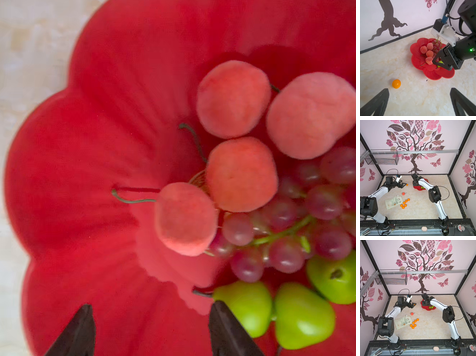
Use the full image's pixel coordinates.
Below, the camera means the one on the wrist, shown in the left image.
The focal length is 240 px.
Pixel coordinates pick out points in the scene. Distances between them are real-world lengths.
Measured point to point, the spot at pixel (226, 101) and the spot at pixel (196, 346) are 143 mm apart.
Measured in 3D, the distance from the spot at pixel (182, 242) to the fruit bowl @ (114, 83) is 95 mm.
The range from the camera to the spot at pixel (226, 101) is 139 mm.
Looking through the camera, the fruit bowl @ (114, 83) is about 141 mm away.
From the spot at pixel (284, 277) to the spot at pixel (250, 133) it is 89 mm.
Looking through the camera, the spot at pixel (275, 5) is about 138 mm away.
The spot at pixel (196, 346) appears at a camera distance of 158 mm.
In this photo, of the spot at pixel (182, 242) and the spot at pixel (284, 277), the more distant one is the spot at pixel (284, 277).
